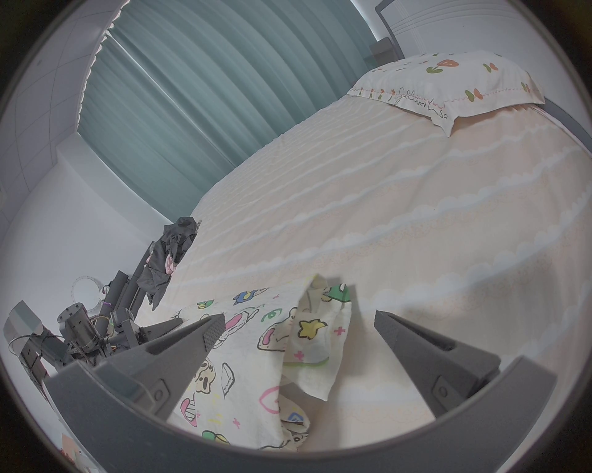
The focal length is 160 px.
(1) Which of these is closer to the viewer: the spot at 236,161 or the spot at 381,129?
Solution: the spot at 381,129
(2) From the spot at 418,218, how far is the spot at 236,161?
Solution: 1.692 m
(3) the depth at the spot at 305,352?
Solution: 0.099 m
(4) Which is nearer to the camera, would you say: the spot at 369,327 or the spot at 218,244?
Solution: the spot at 369,327
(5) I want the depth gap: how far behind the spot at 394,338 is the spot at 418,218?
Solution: 0.074 m
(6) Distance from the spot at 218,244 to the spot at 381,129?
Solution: 0.498 m
